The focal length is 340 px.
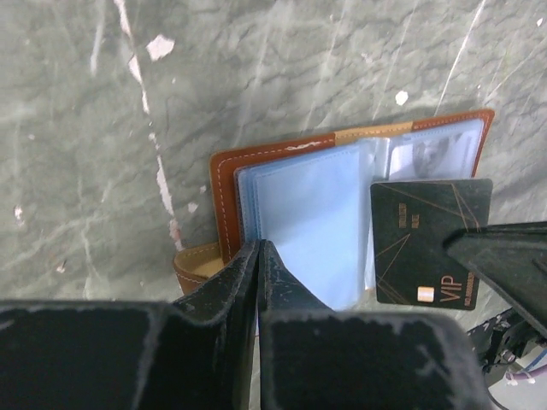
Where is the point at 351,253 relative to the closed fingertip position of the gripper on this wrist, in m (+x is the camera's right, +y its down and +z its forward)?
(0.040, 0.005, 0.027)

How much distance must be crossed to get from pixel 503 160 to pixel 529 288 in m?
0.097

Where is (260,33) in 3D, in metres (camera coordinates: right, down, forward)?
(-0.005, -0.063, 0.122)

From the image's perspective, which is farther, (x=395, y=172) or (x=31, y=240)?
(x=395, y=172)

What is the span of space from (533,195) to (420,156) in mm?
153

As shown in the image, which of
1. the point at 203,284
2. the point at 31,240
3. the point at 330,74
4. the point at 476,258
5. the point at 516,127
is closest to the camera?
the point at 203,284

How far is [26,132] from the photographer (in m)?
0.104

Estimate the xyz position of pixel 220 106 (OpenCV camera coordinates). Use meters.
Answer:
(-0.020, -0.038, 0.126)

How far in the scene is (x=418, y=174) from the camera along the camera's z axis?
175 mm

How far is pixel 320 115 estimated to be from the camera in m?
0.146

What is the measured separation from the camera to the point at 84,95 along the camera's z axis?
0.106m

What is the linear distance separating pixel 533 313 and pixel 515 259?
0.030 meters

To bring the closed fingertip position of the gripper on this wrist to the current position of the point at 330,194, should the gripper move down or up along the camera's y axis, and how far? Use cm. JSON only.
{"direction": "up", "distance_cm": 2.5}

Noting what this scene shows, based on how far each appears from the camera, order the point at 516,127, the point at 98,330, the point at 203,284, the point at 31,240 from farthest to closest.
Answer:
the point at 516,127 > the point at 31,240 > the point at 203,284 > the point at 98,330

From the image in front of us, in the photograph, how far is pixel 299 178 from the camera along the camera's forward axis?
14.4 centimetres

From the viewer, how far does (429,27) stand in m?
0.152

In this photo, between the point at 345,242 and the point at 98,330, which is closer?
the point at 98,330

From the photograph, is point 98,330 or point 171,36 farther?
point 171,36

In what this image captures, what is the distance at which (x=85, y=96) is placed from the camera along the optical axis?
106 mm

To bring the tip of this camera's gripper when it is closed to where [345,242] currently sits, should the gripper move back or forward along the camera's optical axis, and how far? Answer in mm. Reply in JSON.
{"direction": "forward", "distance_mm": 22}

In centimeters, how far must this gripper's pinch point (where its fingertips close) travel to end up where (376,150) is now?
6.8

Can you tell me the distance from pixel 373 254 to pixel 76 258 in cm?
14.4

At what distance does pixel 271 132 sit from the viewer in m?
0.140

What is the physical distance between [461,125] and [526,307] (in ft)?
0.312

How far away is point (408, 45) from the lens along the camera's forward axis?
0.495 ft

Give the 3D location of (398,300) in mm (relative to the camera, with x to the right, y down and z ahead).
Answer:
(74, 55, 195)

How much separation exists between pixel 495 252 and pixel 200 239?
0.456 feet
